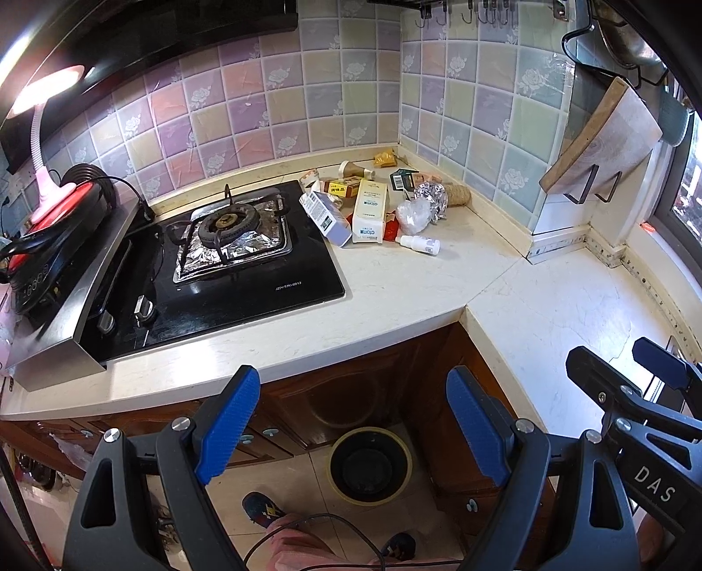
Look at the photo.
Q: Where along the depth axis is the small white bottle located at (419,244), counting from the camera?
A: 40.3 cm.
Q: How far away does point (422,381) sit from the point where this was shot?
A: 58.4 cm.
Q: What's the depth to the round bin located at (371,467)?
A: 77.4 cm.
